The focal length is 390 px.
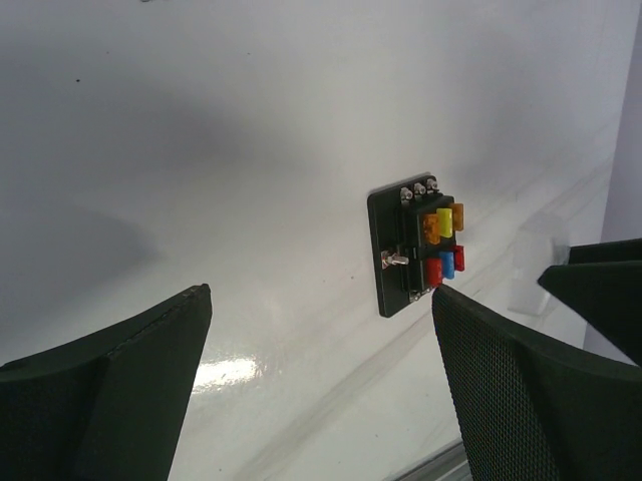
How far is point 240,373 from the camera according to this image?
0.617 ft

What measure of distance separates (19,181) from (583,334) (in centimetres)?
72.8

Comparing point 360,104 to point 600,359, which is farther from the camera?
point 360,104

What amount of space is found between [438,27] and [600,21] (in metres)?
0.372

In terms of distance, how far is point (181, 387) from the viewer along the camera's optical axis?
12.1cm

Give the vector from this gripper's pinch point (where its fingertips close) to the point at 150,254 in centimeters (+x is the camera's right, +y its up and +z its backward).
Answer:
(-6.0, 1.3, -0.3)

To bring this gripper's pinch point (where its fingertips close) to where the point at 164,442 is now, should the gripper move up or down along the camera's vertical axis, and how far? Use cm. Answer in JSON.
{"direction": "down", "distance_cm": 3.8}

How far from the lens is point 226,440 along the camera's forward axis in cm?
18.8

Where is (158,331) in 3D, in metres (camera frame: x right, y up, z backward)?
(-0.044, -0.024, -0.105)

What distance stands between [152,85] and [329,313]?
0.468 ft

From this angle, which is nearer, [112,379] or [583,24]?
[112,379]

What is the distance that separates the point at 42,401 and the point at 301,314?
151mm

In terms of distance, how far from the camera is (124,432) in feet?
0.287

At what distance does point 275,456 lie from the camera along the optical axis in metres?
0.211

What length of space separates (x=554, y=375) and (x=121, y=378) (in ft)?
0.289

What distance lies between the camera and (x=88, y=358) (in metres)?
0.078

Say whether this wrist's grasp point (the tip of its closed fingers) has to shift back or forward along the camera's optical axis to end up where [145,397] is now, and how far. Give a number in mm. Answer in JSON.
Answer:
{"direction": "back", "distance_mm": 52}

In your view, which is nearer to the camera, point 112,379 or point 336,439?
point 112,379

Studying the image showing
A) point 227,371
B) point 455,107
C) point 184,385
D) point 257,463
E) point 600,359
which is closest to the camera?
point 600,359

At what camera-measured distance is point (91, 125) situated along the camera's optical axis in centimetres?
13.4

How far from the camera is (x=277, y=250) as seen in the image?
193mm

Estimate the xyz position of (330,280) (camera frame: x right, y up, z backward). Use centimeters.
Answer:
(0.5, -2.1, -22.0)

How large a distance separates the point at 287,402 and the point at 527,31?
0.366 metres

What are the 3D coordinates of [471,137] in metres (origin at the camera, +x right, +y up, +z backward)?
(0.117, 0.081, -0.304)

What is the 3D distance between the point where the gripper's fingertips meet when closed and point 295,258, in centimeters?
5.3

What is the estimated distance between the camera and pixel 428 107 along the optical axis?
26.1 cm

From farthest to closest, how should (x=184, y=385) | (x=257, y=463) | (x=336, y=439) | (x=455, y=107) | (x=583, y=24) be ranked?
1. (x=583, y=24)
2. (x=455, y=107)
3. (x=336, y=439)
4. (x=257, y=463)
5. (x=184, y=385)
